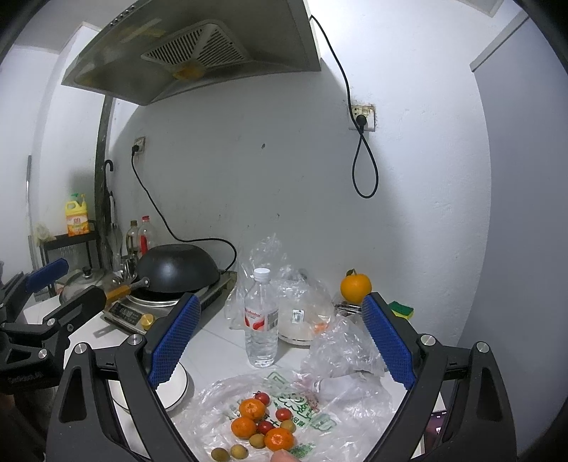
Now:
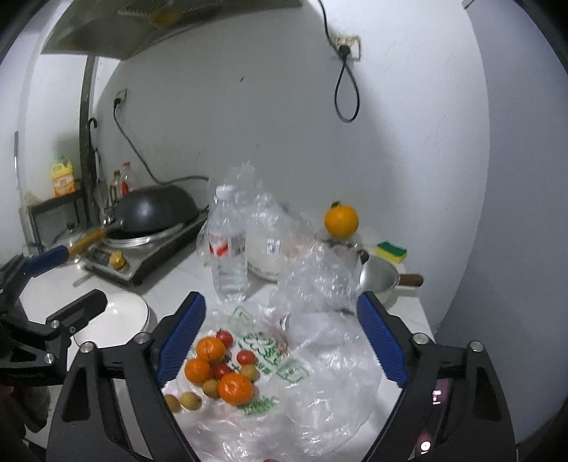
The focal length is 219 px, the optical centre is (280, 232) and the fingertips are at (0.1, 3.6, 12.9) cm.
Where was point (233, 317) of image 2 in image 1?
[268, 381]
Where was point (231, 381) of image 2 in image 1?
[277, 434]
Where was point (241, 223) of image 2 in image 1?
[273, 298]
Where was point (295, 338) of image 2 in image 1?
[324, 396]
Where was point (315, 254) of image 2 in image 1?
[341, 329]
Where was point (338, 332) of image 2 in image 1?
[360, 389]
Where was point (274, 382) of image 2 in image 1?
[309, 432]
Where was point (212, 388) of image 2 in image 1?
[258, 440]
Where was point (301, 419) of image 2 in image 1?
[335, 457]
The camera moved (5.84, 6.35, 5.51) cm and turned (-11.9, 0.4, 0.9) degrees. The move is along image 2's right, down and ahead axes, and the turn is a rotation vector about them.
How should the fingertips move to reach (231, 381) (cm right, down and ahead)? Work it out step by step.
Same point in image 1: (277, 434)
Lens distortion: too large to triangulate
Estimated depth: about 21.7 cm
Right of the camera: about -6.0 cm
Down from the camera: about 18.3 cm
From the fingertips = (right, down, depth) - fingertips = (-6.0, 18.3, 21.7) - (0.1, 3.6, 12.9) = (-6.1, 14.7, 8.8) cm
Between the fingers? no
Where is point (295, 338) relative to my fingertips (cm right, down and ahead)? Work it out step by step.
Same point in image 1: (324, 396)
Lens distortion: too large to triangulate
Estimated depth: about 29.1 cm
Right of the camera: about 2.2 cm
Down from the camera: about 15.5 cm
From the fingertips = (right, down, depth) - fingertips = (2.2, 15.5, 29.1) - (0.1, 3.6, 12.9) = (2.1, 11.9, 16.2) cm
Between the fingers? no
